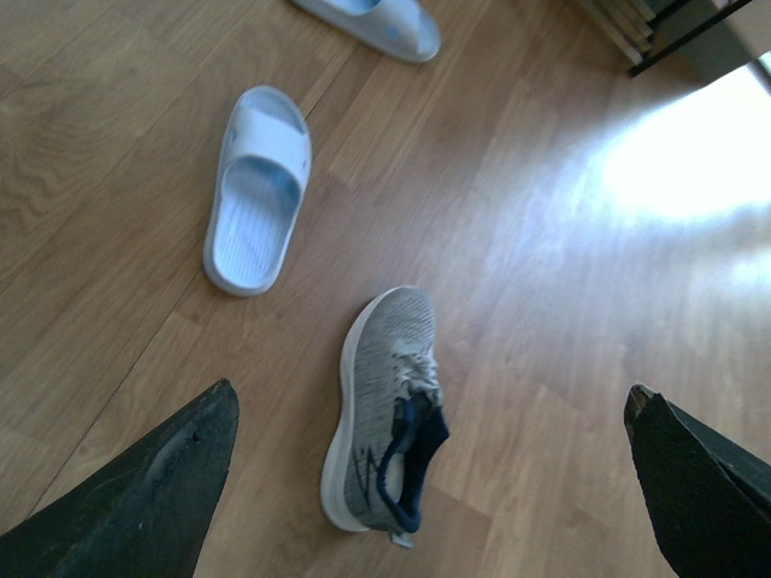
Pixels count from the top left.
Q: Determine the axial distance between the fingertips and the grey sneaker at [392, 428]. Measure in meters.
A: 0.25 m.
